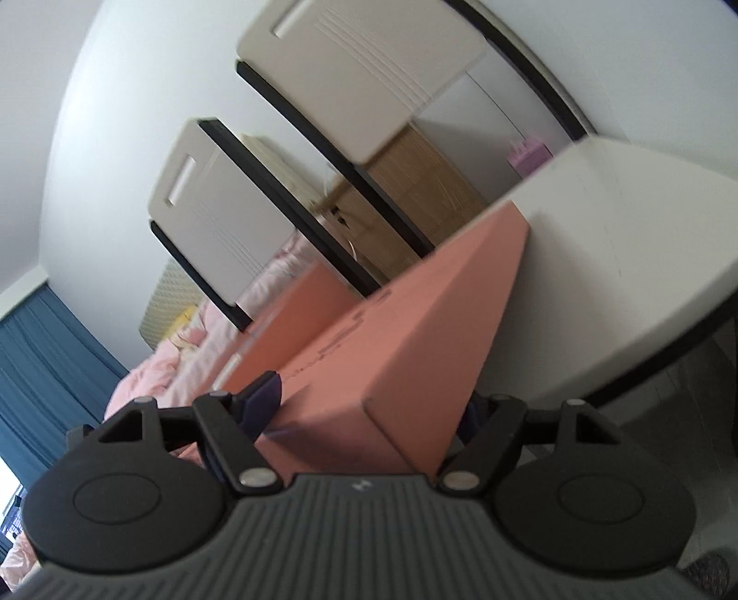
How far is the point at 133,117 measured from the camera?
1.464m

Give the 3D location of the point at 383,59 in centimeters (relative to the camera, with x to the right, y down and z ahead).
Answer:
(3.7, -35.6, 42.4)

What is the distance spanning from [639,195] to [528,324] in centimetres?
15.4

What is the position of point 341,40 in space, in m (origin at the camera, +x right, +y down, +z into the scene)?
(-0.026, -0.398, 0.423)

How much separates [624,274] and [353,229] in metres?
0.941

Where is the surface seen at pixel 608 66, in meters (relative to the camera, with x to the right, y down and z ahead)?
(0.228, -0.211, 0.195)

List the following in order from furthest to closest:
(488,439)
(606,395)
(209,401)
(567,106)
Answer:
(567,106)
(606,395)
(209,401)
(488,439)

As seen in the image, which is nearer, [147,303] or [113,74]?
[113,74]

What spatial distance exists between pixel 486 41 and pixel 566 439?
51.4 cm

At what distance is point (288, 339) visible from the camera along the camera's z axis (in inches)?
18.29

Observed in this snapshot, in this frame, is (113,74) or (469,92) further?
(113,74)

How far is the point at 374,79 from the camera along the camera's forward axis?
1.454 feet

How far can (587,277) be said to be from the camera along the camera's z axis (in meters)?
0.211

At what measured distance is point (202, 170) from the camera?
0.617 m

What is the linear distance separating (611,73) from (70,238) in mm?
3276

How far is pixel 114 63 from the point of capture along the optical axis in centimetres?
128.7

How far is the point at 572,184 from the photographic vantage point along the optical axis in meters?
0.322

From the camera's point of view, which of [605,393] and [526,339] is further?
[526,339]

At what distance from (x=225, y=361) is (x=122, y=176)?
5.801ft

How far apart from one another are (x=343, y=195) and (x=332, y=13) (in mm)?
638

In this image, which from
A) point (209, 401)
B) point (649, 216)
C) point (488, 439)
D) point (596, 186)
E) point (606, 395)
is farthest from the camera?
point (596, 186)

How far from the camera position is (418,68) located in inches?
16.39

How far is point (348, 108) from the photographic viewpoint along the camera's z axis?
1.565 feet
